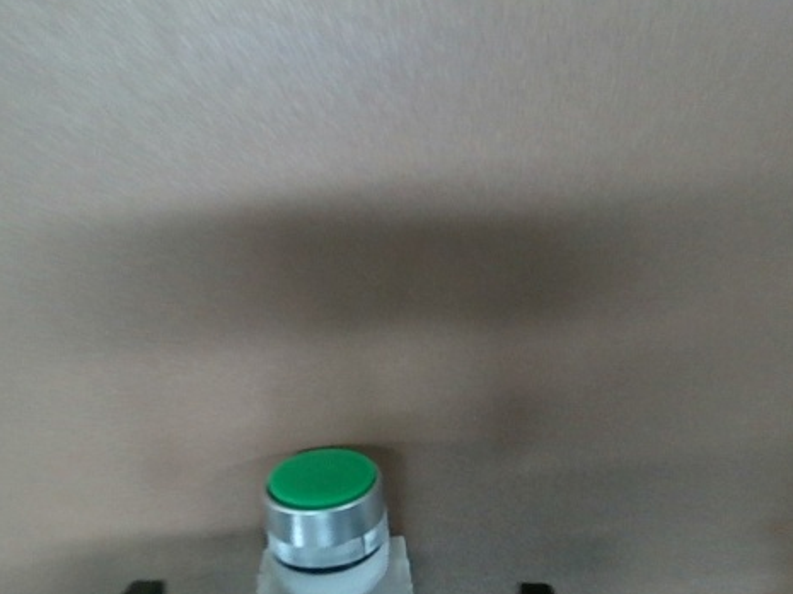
true width of the green button at (319, 478): 2.4 centimetres
camera depth of the green button at (319, 478): 15.2 centimetres
